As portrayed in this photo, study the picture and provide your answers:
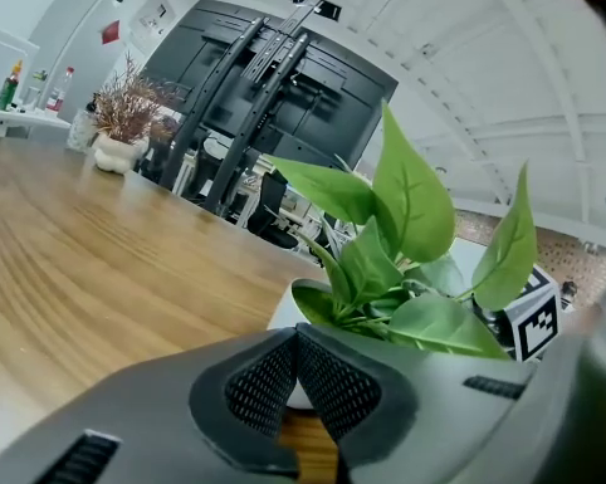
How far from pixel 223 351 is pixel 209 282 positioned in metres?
0.181

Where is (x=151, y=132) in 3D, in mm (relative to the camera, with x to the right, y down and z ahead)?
(-392, -285, 367)

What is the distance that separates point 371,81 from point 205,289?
1.084 m

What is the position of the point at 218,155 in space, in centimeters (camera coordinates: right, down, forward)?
(-75.4, -77.7, 151.1)

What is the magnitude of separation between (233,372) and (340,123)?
928mm

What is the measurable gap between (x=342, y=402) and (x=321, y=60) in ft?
3.205

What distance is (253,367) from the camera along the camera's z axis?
0.071 m

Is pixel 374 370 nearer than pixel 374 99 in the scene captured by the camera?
Yes

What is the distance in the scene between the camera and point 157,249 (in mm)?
225

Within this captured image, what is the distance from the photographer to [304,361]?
0.320 ft

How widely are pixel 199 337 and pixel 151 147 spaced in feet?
9.754

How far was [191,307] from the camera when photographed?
17.7 cm

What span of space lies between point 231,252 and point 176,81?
0.918 metres

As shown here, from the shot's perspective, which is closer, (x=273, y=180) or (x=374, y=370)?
(x=374, y=370)

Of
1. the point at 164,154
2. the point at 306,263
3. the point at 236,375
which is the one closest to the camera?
the point at 236,375

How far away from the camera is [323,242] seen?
2.675m

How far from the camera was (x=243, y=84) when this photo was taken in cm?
63.6

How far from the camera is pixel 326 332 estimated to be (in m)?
0.098

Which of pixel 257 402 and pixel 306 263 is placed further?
pixel 306 263

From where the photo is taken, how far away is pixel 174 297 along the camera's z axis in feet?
0.570

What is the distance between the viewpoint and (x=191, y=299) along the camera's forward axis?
0.187 meters

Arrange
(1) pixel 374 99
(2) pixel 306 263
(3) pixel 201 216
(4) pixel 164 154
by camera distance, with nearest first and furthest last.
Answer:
(3) pixel 201 216, (2) pixel 306 263, (1) pixel 374 99, (4) pixel 164 154

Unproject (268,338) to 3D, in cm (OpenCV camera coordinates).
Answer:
(-1.8, 5.1, 9.3)
